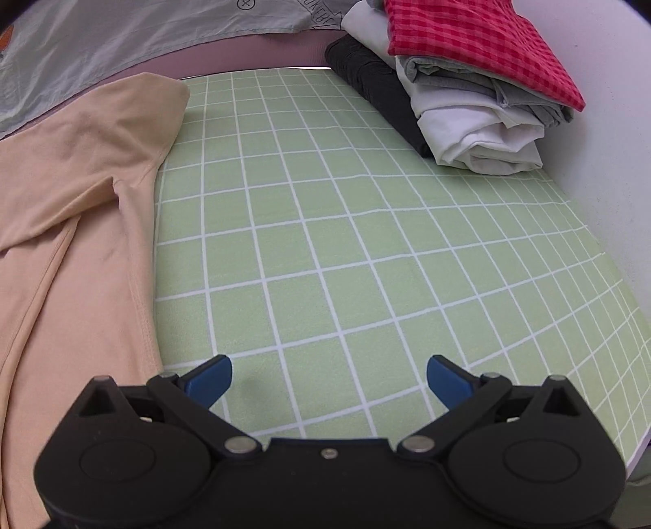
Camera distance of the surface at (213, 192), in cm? about 23.1cm
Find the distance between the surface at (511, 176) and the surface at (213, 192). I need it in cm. about 35.5cm
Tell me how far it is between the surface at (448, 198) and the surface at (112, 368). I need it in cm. about 31.0cm
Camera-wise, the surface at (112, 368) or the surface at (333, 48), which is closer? the surface at (112, 368)
